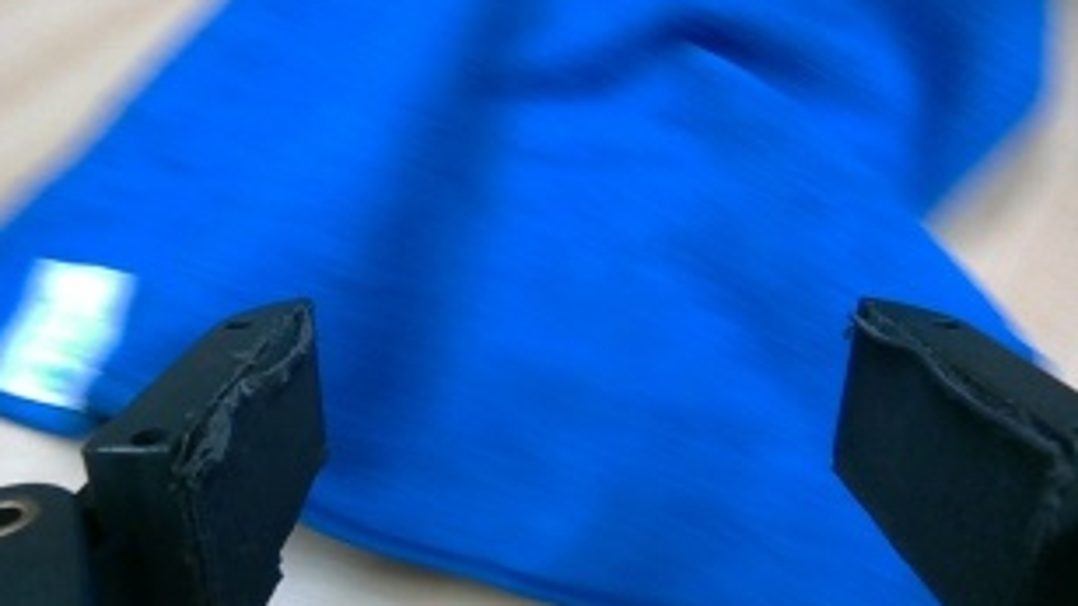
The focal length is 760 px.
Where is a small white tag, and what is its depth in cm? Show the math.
Pixel: (61, 338)
Edges: (28, 397), (94, 266)
Apparent size = sqrt((94 - 28)^2 + (397 - 266)^2) = 147 px
Physical size: about 3.6 cm
Depth = focal length * physical size / apparent size = 760 * 3.6 / 147 = 18.6 cm
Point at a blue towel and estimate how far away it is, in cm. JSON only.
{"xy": [586, 162], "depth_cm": 20.6}
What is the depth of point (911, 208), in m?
0.199
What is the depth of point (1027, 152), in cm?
21.2
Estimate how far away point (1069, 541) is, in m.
0.072
